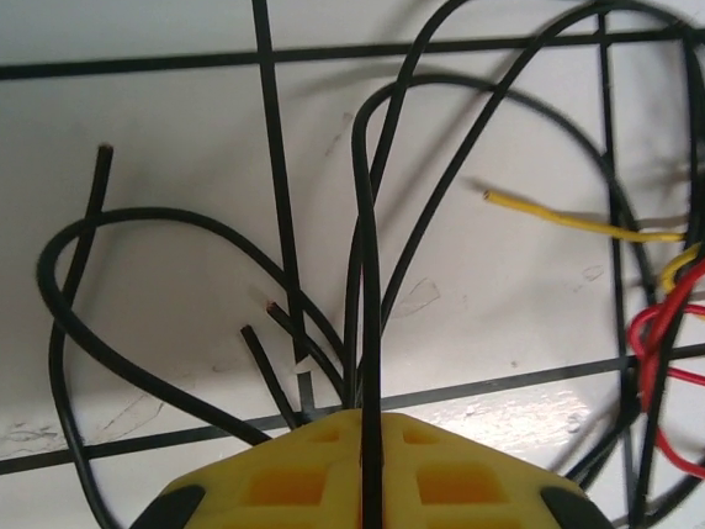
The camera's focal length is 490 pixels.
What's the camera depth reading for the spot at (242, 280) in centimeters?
13.4 cm
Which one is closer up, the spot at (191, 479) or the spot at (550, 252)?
the spot at (191, 479)
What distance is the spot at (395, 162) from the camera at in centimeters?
13.7 cm
